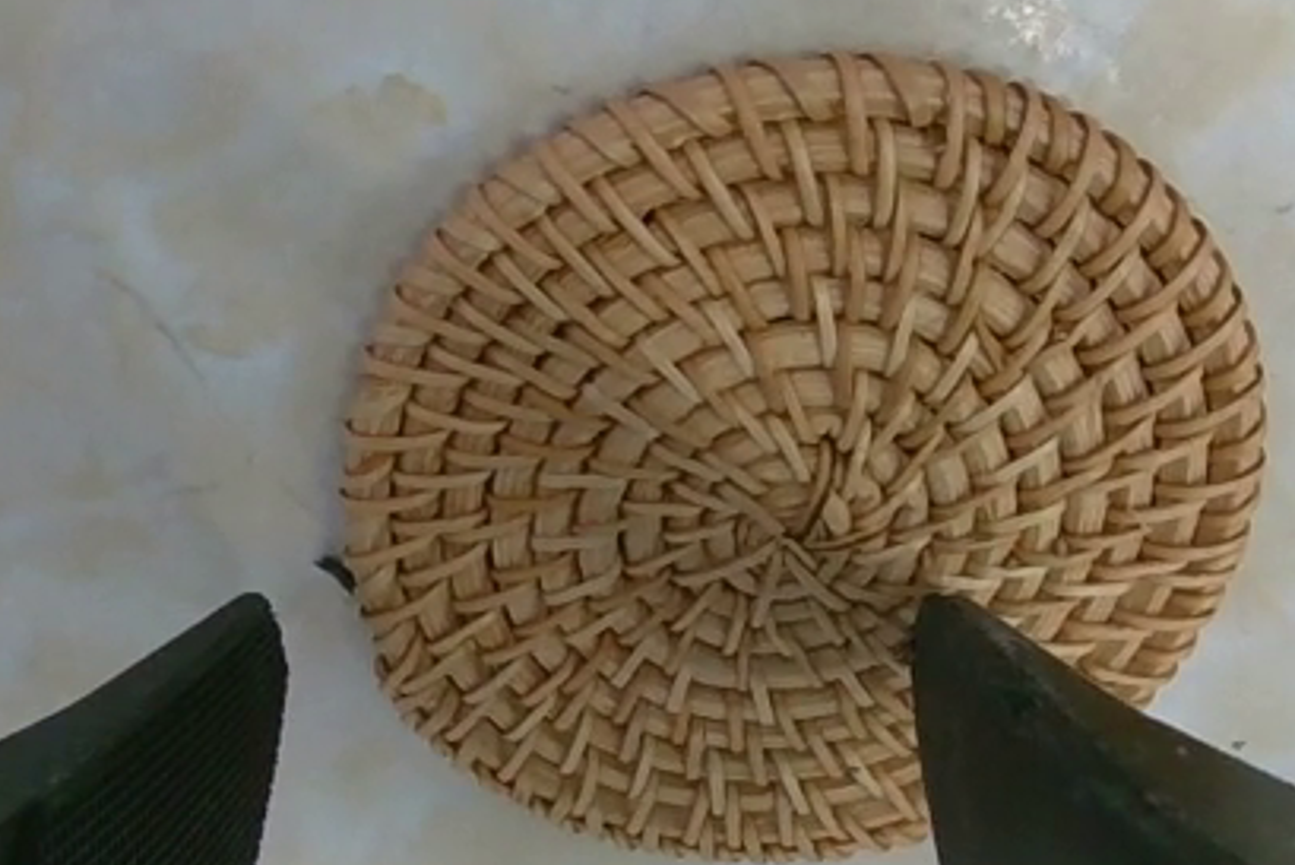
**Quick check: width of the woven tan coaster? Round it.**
It's about 9 cm across.

